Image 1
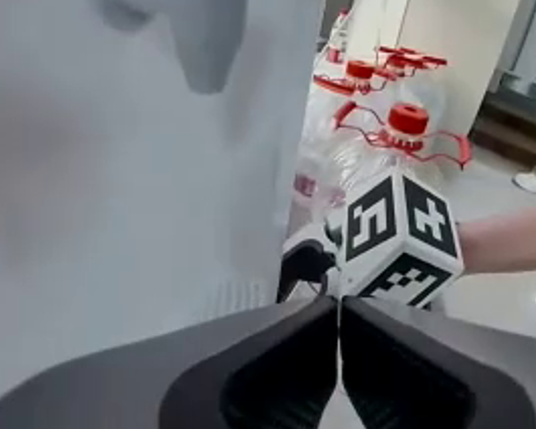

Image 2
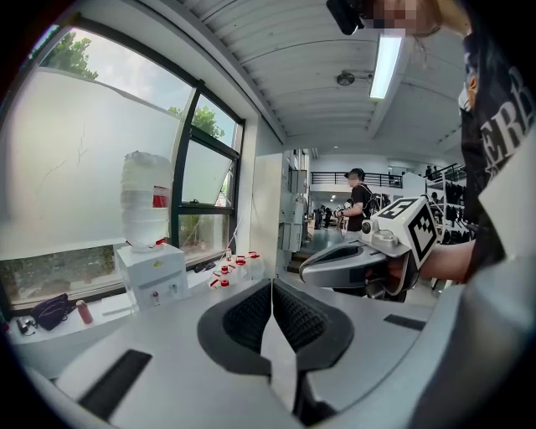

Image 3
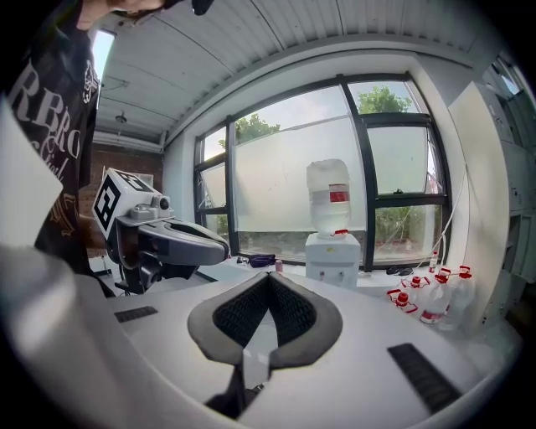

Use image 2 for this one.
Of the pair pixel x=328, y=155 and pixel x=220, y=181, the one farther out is pixel x=328, y=155.
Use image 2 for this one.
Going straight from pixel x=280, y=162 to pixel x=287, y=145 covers 1564mm.
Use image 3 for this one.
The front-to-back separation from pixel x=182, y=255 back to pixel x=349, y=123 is 965mm.
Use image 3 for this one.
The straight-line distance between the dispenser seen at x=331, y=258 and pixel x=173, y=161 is 3151mm.
